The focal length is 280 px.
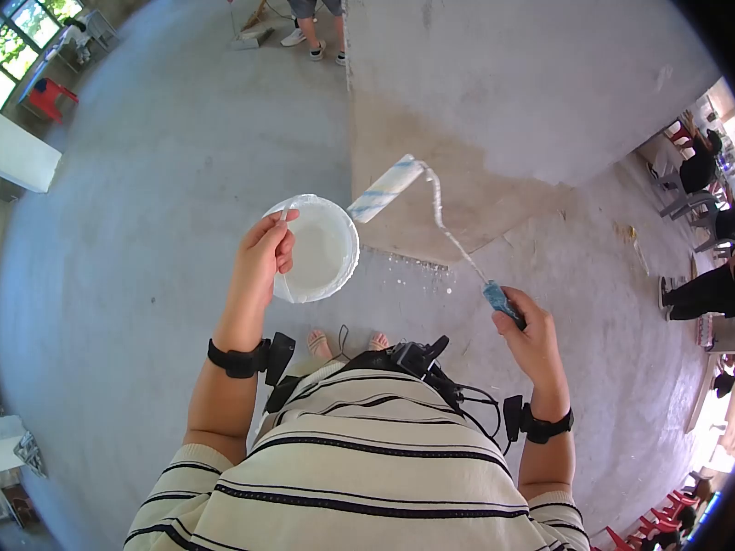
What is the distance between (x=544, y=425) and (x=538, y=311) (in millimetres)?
156

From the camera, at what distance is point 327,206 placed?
0.47 m

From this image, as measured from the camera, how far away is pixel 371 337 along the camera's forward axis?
1365mm

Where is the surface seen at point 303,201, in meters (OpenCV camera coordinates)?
(-0.107, -0.128, 0.467)

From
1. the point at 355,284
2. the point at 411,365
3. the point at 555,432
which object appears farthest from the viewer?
the point at 355,284

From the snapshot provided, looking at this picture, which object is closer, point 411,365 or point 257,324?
point 257,324

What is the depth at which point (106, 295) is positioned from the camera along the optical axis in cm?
104.0

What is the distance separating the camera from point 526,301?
0.31m

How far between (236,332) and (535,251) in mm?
1683

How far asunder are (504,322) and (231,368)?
33.5 centimetres

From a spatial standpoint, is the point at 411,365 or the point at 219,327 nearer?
the point at 219,327

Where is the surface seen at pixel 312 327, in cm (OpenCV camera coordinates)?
(-27.0, 25.7, 137.0)

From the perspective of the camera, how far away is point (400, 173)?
31.7 centimetres

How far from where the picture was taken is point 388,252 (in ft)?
4.58

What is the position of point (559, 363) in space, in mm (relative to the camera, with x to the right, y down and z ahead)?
(242, 106, 281)

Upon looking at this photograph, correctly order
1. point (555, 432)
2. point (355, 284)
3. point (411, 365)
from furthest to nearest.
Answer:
point (355, 284)
point (411, 365)
point (555, 432)

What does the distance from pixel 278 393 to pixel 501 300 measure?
36.8 centimetres

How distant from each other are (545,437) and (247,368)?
1.316 ft

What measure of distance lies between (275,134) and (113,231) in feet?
3.97

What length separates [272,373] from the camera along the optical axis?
1.104 feet

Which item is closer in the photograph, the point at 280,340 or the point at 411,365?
the point at 280,340

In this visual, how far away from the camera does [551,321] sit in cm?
29.0

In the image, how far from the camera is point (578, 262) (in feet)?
4.86
